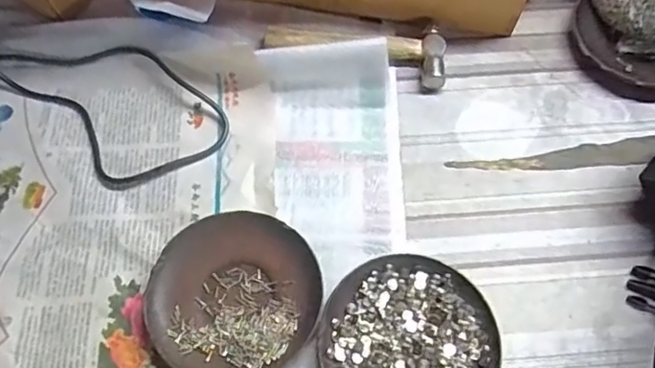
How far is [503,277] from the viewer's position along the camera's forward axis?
15.92 inches

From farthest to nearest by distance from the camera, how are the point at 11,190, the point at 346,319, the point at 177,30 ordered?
the point at 177,30 → the point at 11,190 → the point at 346,319

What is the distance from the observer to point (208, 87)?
0.471 metres

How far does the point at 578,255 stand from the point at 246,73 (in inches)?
11.55

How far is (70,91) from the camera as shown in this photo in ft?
1.577

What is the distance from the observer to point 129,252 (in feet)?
1.340

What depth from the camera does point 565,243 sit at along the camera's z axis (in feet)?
1.361

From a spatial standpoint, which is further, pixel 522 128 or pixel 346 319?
pixel 522 128

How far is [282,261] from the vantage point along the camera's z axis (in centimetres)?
39.7

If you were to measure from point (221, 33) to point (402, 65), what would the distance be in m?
0.161

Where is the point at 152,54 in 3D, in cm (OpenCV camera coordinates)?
(-14.7, -10.9, 47.1)

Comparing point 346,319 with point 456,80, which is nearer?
point 346,319

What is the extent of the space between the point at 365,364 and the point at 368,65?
0.766 feet

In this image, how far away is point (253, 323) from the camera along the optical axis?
379 millimetres

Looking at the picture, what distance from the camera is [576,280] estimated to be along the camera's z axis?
1.316 feet

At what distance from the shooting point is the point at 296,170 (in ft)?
1.446

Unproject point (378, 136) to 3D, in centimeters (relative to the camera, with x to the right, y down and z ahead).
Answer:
(4.1, -3.8, 45.5)

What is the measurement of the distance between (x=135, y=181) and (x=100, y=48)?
12.9 centimetres

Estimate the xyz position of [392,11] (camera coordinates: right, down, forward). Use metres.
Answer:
(0.058, -0.155, 0.505)

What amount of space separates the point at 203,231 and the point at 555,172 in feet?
0.893

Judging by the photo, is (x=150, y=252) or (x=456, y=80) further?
(x=456, y=80)

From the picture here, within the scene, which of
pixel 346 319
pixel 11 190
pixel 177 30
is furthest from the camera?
pixel 177 30

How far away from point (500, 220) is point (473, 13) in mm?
192
